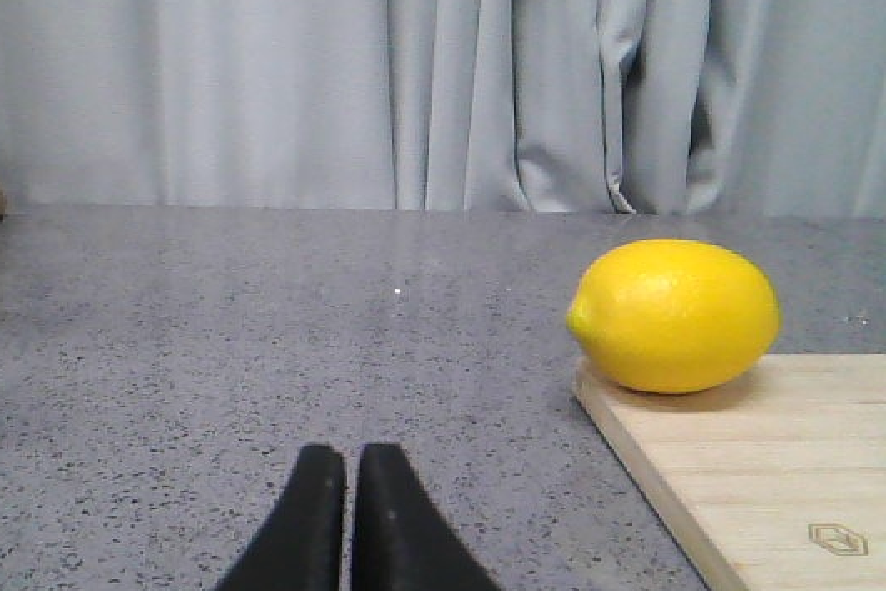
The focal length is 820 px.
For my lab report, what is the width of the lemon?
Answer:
Approx. 0.085 meters
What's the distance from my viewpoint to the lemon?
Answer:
Approx. 0.320 meters
